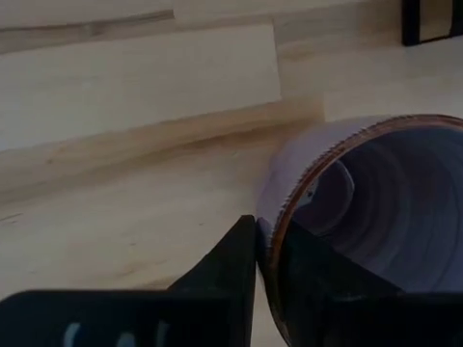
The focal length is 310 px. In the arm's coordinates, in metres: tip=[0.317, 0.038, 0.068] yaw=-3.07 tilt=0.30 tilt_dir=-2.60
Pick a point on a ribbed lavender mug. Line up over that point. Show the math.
Ribbed lavender mug: pixel (411, 188)
Spot straight below the gripper: (219, 181)
Gap right in the picture ≈ 0.069 m
Gap up in the picture ≈ 0.008 m (as if seen from straight overhead; perspective puts the point's pixel below the landing spot)
Picture right, in the arm's axes = (cos(yaw), sin(yaw)) = (cos(-3.07), sin(-3.07)) = (-0.997, -0.072)
Picture up, in the arm's axes = (-sin(yaw), cos(yaw)) = (0.072, -0.997)
Move = gap right × picture right + gap up × picture up = 0.069 × (-0.997, -0.072) + 0.008 × (0.072, -0.997) = (-0.068, -0.013) m
Goal = tip + move = (0.317, 0.038) + (-0.068, -0.013) = (0.249, 0.025) m
Length of the move = √((-0.068)² + (-0.013)²) = 0.069 m
Lined up to begin with (within 0.02 m)? 0.069 ≥ 0.02, so no
